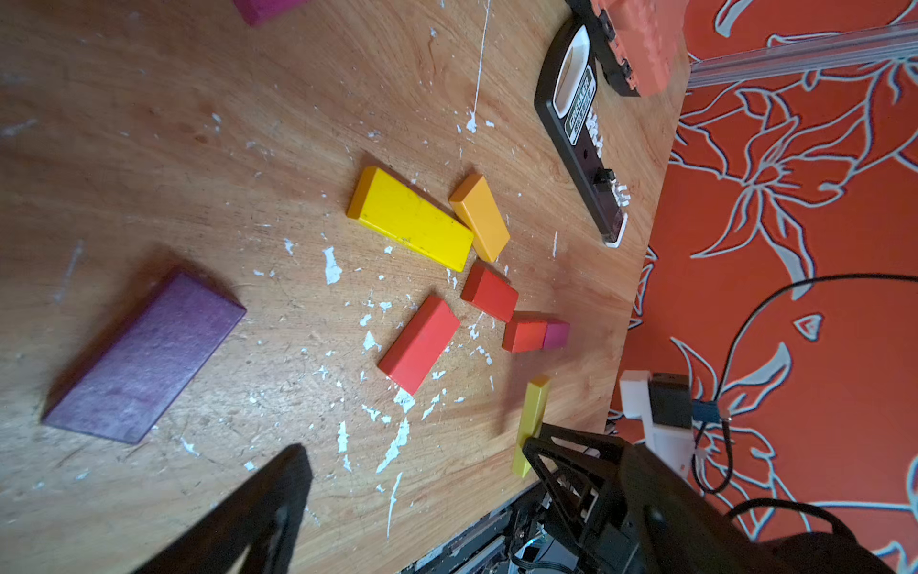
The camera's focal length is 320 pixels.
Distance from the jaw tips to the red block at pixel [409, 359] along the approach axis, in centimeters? About 10.7 cm.
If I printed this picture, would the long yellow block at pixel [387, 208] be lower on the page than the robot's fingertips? No.
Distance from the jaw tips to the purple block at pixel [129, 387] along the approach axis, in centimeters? About 2.6 cm.
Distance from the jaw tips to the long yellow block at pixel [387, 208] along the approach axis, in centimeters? About 11.7 cm.
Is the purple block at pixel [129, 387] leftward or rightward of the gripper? Left.
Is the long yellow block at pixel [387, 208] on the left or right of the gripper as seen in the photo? Left.
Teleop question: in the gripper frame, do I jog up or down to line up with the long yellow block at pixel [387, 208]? Up.
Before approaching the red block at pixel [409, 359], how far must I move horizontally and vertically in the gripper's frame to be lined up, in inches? Left by 1.4 in, then down by 2.2 in.
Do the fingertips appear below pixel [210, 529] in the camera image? No.
